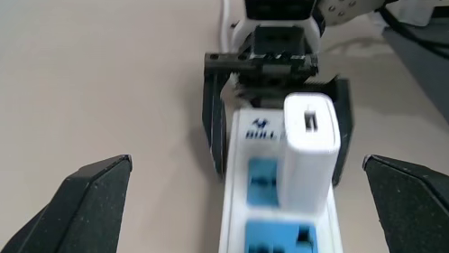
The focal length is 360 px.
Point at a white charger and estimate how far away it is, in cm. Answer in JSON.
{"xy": [312, 147], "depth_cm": 15.0}
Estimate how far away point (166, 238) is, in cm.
20.8
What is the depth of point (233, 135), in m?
0.216
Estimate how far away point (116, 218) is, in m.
0.091
